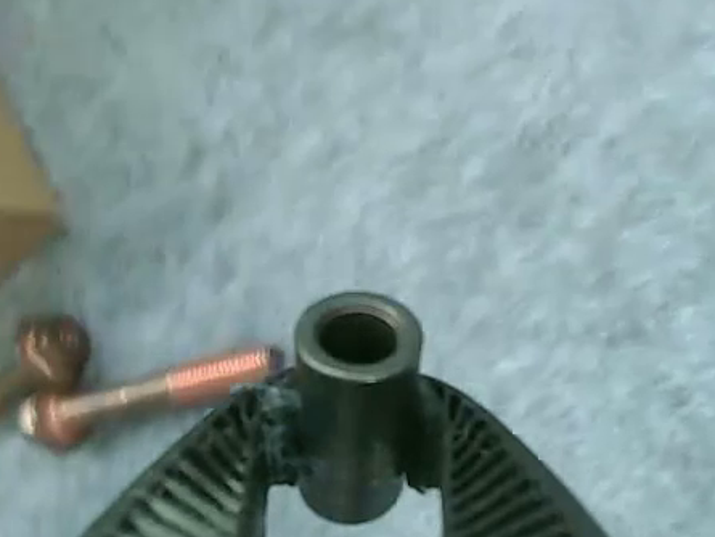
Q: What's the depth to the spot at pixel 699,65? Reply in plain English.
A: 0.155 m or so.
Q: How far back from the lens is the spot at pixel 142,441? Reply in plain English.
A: I'd say 0.208 m.
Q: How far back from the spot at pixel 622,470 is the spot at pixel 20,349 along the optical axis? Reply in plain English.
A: Something like 0.045 m.
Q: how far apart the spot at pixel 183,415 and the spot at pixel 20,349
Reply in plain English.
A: Estimated: 0.048 m.
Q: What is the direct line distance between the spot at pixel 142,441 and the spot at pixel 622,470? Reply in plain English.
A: That's roughly 0.129 m.
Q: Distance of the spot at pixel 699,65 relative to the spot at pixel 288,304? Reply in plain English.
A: About 0.114 m.
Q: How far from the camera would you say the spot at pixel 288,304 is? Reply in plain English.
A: Estimated at 0.191 m.
